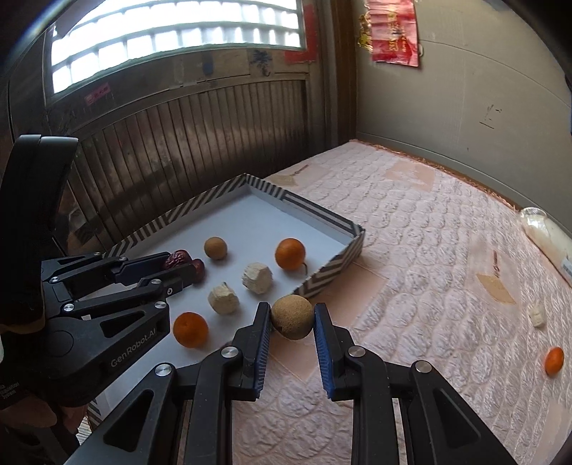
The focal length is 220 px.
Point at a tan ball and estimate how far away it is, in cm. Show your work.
Pixel: (215, 247)
Endpoints: (215, 236), (215, 261)
Span in pixels = 261 − 236 = 25 px
Physical span ≈ 2.8 cm
Distance from the camera = focal length × physical span / span in pixels = 220 × 2.8 / 25 = 24.6 cm
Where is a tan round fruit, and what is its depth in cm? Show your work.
Pixel: (291, 317)
Endpoints: (292, 294), (292, 340)
Span in pixels = 340 − 294 = 46 px
Physical span ≈ 2.4 cm
Distance from the camera = focal length × physical span / span in pixels = 220 × 2.4 / 46 = 11.5 cm
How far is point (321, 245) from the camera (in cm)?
25.8
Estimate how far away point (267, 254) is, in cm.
25.3
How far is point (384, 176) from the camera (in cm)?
38.7
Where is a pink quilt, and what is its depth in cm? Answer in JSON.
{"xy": [429, 250], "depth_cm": 23.8}
